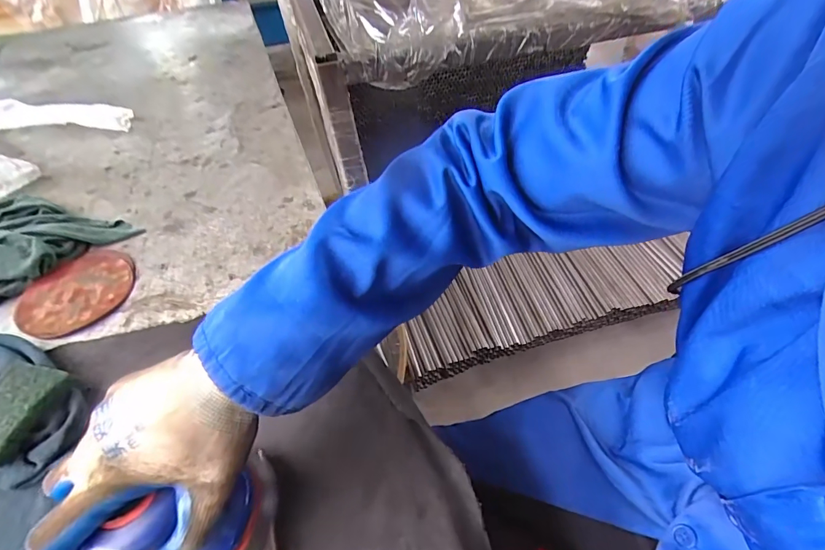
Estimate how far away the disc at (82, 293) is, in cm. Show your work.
Endpoints: (17, 327), (134, 261)
Actual span ≈ 15.7 cm
Apparent span = √((134 - 17)² + (327 - 261)²) = 134 px
Focal length ≈ 420 px
Distance from the camera = focal length × actual span / apparent span = 420 × 15.7 / 134 = 49.2 cm
